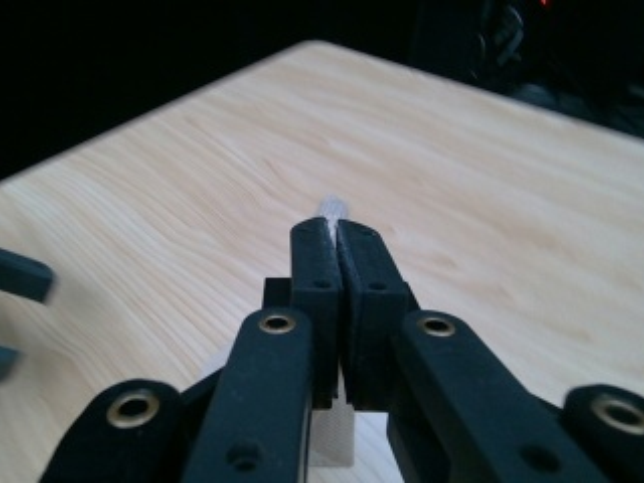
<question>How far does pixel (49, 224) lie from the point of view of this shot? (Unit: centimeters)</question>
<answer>approx. 32.4 cm</answer>
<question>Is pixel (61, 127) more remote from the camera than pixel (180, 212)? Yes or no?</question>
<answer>yes</answer>
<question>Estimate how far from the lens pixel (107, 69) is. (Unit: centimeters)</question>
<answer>approx. 102.4 cm</answer>
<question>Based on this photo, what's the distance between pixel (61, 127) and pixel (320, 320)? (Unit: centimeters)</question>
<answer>approx. 113.3 cm</answer>
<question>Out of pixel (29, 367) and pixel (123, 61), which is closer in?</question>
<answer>pixel (29, 367)</answer>
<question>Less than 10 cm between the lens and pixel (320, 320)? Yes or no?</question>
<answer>yes</answer>
